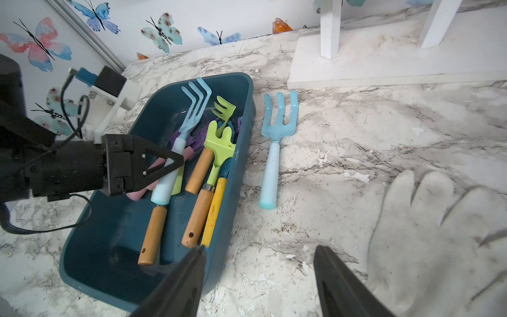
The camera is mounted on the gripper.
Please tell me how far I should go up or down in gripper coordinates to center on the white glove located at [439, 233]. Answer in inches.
down: 3 inches
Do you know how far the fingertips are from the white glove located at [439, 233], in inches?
9 inches
